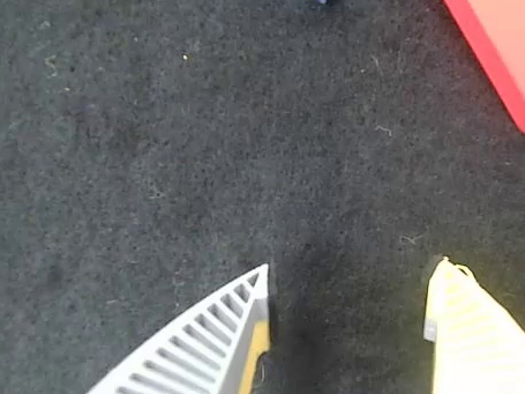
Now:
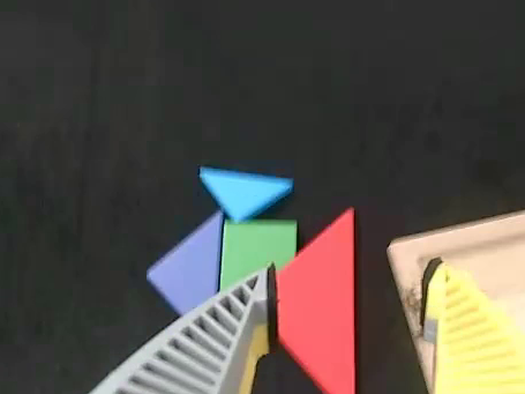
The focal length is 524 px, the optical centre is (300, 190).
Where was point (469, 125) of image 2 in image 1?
out of view
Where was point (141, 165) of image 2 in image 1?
out of view
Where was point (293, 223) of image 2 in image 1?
out of view
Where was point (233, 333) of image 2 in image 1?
on the gripper
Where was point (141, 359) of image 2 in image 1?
on the gripper
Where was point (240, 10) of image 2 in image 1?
out of view
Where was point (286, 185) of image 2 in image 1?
out of view
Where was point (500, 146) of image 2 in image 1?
out of view
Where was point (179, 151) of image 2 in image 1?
out of view
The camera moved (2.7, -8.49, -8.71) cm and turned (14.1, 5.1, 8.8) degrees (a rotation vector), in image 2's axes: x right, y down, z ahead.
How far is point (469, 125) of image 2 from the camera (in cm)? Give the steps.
Same point in image 1: out of view, so can't triangulate
Estimated depth ≈ 28.2 cm
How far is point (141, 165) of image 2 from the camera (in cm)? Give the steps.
Same point in image 1: out of view, so can't triangulate
Estimated depth ≈ 27.2 cm
